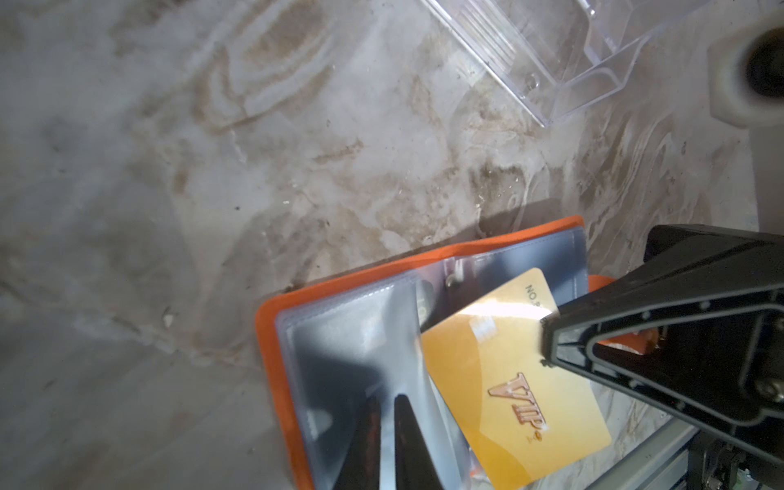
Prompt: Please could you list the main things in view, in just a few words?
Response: Gold card, orange-rimmed item, clear plastic container, black gripper, marbled surface

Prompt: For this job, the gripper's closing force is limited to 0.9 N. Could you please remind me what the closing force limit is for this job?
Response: The closing force is limited to 0.9 N.

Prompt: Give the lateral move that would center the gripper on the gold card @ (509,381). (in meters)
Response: 0.05 meters right.

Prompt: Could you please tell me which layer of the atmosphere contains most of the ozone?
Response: The stratosphere

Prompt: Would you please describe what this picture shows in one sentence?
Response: A black gripper is at a gold card over an orange-rimmed item with clear plastic, on a marbled grey-white surface with a clear plastic container nearby.

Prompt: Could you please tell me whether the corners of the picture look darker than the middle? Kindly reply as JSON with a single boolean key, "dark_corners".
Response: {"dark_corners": true}

